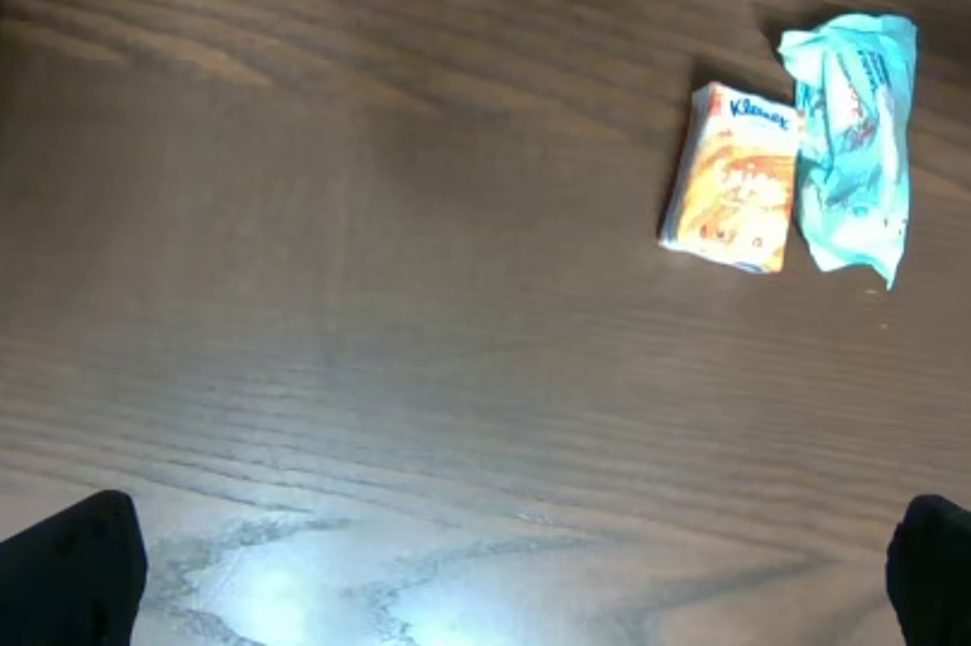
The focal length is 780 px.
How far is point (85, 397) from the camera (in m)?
0.32
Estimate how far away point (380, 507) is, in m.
0.34
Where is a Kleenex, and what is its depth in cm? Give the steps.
Pixel: (736, 178)
Edges: (716, 264), (758, 96)
Size in the image = √((758 − 716)² + (264 − 96)²) = 173 px
Actual size ≈ 7.5 cm
Distance = focal length × actual size / size in the image = 780 × 7.5 / 173 = 33.8 cm
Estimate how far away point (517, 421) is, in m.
0.35
